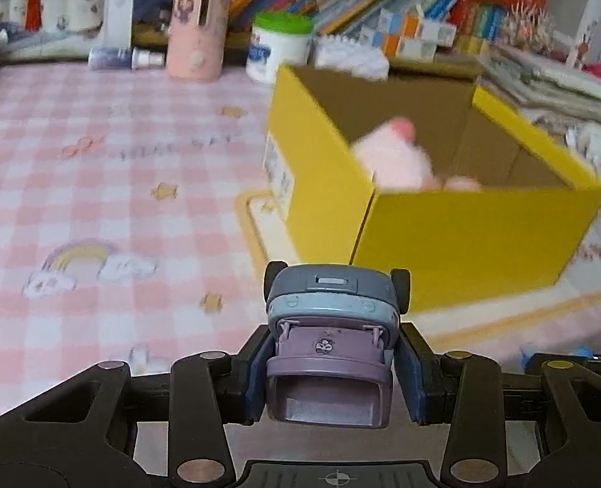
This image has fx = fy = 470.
1. The point at (27,20) or the point at (551,338): which one is nearer the camera?
The point at (551,338)
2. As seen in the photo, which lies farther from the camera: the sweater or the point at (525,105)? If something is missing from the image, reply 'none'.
none
3. What's the camera depth reading for the pink plush? Spell it out. If something is missing from the image, reply 'none'.
Thirty-one centimetres
4. how far is the point at (393,287) from the purple toy car at (330,344) in real life
Spell it out. If something is missing from the image, reply 'none'.
Three centimetres
5. Camera distance of the pink checked table at (25,191)? Spell it out. If something is missing from the image, reply 'none'.
Thirty-nine centimetres
